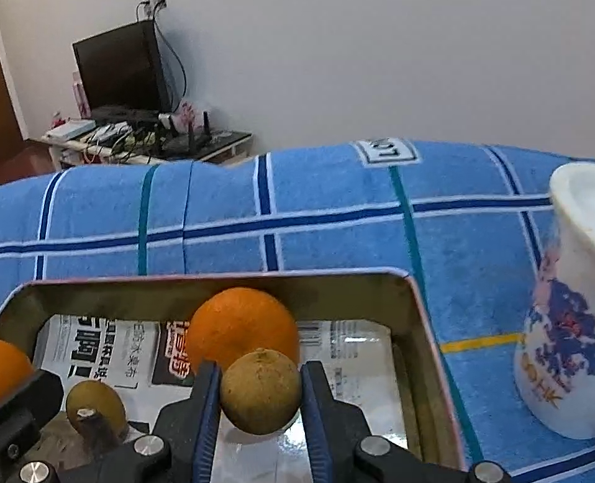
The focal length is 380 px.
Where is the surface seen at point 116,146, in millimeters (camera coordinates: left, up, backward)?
(792, 438, -1529)

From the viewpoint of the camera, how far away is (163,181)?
0.23 m

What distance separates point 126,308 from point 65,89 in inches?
117.31

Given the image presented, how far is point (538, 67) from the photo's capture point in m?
0.77

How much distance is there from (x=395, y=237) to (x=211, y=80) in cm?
151.2

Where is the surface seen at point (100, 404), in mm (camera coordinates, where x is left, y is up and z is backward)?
(82, -68, -135)

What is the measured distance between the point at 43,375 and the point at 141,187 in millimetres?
151

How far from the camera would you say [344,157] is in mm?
232

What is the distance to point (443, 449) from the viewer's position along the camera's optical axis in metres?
0.11

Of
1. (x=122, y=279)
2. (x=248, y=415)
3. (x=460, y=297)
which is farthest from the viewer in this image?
(x=460, y=297)

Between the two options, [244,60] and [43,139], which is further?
[43,139]

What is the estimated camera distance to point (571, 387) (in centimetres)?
11.8

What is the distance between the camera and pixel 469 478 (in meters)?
0.06

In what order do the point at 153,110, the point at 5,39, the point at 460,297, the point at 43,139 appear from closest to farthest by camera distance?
the point at 460,297 < the point at 153,110 < the point at 43,139 < the point at 5,39

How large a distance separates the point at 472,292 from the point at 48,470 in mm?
206

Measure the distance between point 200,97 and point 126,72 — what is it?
42.3 centimetres

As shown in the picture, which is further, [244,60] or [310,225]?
[244,60]

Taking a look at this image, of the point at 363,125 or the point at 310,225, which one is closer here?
the point at 310,225

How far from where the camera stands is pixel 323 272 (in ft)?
0.55

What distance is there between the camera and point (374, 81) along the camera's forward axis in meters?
1.10

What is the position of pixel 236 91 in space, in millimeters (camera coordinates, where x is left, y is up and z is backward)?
(234, 611, -1451)

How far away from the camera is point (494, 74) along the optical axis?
86.2 centimetres

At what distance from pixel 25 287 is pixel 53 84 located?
3199 millimetres
